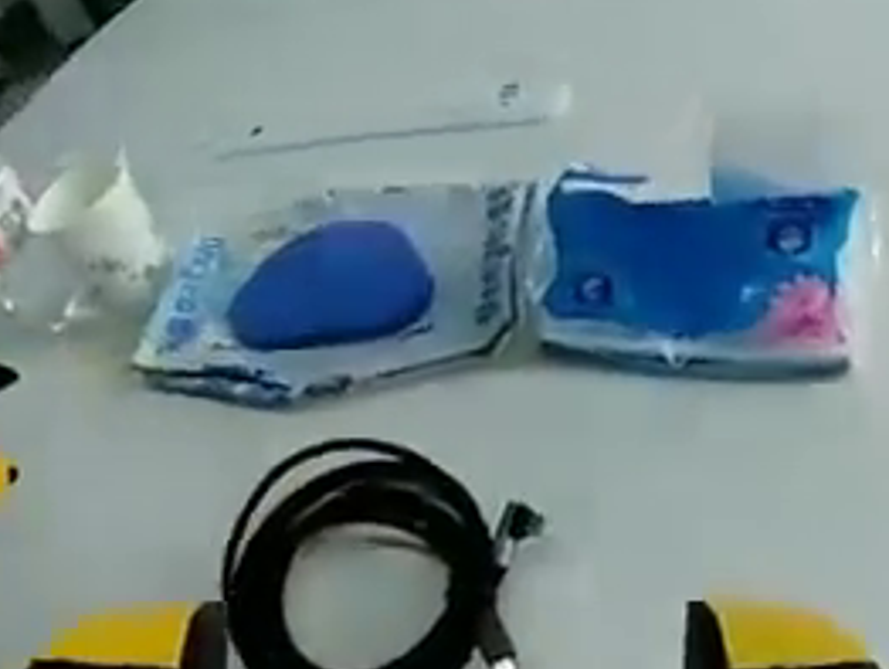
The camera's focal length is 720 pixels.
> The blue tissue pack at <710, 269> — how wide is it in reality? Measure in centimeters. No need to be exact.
I'd estimate 7 cm.
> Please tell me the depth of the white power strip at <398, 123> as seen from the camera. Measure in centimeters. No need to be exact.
The camera is 49 cm from the white power strip at <398, 123>.
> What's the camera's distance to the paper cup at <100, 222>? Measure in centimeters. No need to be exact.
Its depth is about 38 cm.
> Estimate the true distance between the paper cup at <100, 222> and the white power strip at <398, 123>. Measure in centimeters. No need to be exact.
Around 22 cm, point to point.
